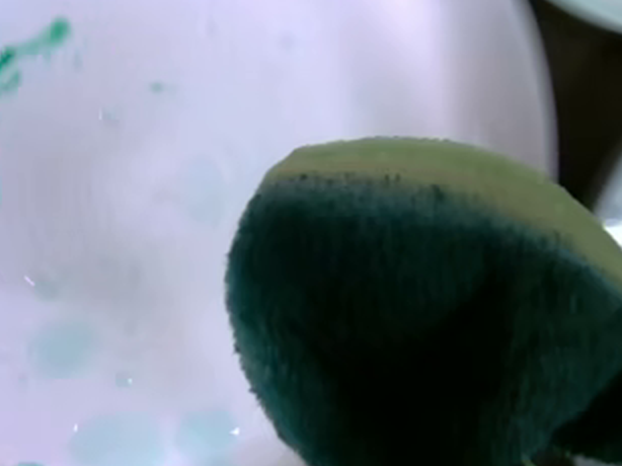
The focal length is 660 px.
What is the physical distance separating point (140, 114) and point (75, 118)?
13mm

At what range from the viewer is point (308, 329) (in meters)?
0.080

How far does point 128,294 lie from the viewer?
166 millimetres

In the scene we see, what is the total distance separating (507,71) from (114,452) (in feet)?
0.446

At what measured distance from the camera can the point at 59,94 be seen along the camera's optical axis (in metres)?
0.153

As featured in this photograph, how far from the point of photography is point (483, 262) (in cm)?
7.5

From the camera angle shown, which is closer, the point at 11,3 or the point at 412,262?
the point at 412,262

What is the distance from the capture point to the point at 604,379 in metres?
0.078

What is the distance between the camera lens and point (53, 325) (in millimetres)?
165

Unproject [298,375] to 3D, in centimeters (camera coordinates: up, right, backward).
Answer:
(-1.7, -0.1, -8.1)

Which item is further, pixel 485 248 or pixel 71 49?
pixel 71 49

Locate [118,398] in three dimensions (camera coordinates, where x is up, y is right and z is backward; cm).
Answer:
(-4.0, -4.5, -17.2)

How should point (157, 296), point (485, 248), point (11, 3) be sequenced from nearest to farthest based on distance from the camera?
1. point (485, 248)
2. point (11, 3)
3. point (157, 296)

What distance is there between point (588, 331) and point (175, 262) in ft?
0.364

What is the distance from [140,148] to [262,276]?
0.088m

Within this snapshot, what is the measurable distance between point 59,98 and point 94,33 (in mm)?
16

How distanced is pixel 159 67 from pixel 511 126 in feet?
0.278

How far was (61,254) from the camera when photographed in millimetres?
162

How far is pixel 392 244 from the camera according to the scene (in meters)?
0.076

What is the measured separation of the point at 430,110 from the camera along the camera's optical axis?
16.8cm

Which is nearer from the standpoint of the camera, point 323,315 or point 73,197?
point 323,315

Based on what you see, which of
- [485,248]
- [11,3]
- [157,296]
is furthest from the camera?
[157,296]

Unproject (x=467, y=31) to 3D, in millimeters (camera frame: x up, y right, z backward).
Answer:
(50, 38, -158)
